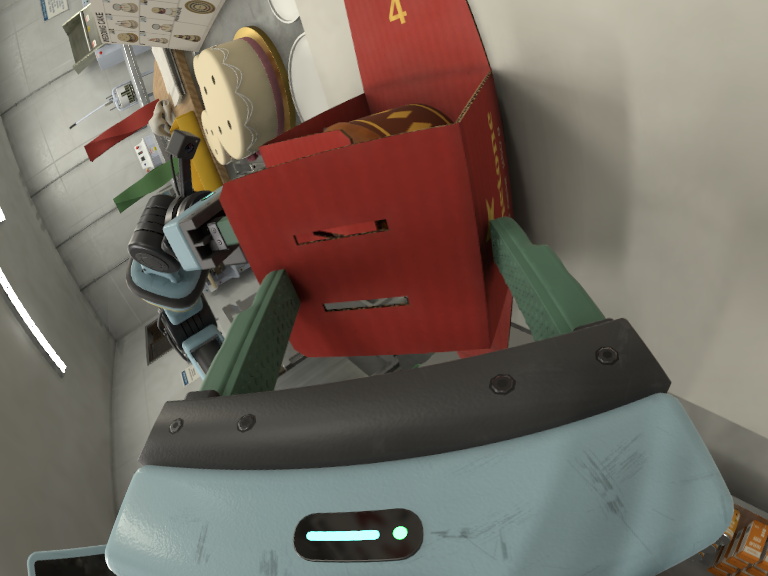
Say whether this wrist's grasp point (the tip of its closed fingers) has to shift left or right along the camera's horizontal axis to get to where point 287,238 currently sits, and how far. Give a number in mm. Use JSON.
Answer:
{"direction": "left", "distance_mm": 43}

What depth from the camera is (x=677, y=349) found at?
163 millimetres

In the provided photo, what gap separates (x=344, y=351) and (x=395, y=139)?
0.109 m

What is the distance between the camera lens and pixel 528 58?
5.97 inches

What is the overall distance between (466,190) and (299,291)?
0.088 meters

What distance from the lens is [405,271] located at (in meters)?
0.143

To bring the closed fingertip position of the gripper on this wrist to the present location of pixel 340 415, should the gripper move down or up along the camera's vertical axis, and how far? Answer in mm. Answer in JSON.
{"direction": "down", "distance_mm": 34}

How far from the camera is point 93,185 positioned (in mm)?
3635

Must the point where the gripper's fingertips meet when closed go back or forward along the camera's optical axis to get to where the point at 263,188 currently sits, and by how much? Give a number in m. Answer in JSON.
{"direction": "back", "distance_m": 0.021}

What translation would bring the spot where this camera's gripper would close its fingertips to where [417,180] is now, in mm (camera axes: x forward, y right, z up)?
(-33, 9, 27)

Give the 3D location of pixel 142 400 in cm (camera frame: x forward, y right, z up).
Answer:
(308.2, -263.9, -123.0)

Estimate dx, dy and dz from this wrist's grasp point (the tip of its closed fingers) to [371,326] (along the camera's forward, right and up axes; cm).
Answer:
(1.2, -0.8, -2.9)

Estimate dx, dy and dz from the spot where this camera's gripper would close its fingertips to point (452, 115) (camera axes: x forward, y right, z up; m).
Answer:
(0.064, 0.044, 0.106)

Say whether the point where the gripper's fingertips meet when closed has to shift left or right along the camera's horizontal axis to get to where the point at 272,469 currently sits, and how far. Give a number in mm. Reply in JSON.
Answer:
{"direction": "left", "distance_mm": 22}

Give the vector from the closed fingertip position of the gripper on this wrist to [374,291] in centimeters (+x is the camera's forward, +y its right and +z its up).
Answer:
(-0.1, -0.6, -1.2)

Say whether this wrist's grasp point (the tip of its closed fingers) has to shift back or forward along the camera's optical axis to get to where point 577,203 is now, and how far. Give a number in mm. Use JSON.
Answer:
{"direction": "forward", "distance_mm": 28}

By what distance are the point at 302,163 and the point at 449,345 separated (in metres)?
0.103

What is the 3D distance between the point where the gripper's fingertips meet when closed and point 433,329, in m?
0.036

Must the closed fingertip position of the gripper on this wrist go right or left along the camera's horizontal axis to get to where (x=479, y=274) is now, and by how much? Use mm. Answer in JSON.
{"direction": "right", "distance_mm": 36}

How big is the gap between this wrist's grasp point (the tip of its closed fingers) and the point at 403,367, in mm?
2358
